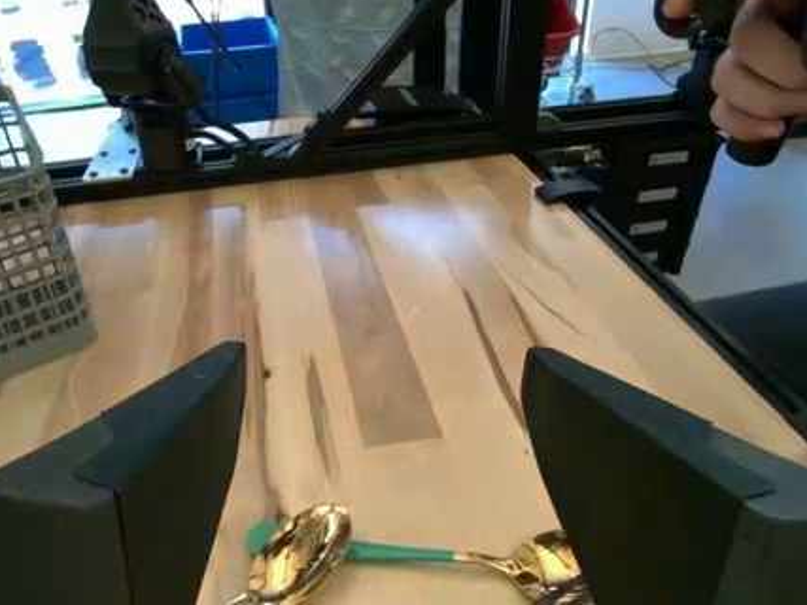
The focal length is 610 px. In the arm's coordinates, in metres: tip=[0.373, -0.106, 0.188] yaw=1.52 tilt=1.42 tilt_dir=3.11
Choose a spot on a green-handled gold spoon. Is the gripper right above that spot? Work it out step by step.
Green-handled gold spoon: pixel (337, 549)
Where the gripper would land: below the picture
Offset right in the picture ≈ -0.022 m
Offset up in the picture ≈ 0.091 m
Picture right, in the arm's axes = (cos(yaw), sin(yaw)) = (cos(1.52), sin(1.52)) = (0.051, 0.999)
Picture up, in the arm's axes = (-sin(yaw), cos(yaw)) = (-0.999, 0.051)
Move = offset right * picture right + offset up * picture up = -0.022 * (0.051, 0.999) + 0.091 * (-0.999, 0.051) = (-0.092, -0.017) m
Goal = tip + move = (0.373, -0.106) + (-0.092, -0.017) = (0.281, -0.123) m
Distance to move = sqrt((-0.092)^2 + (-0.017)^2) = 0.094 m
Lined up (within 0.02 m)? 0.094 >= 0.02, so no
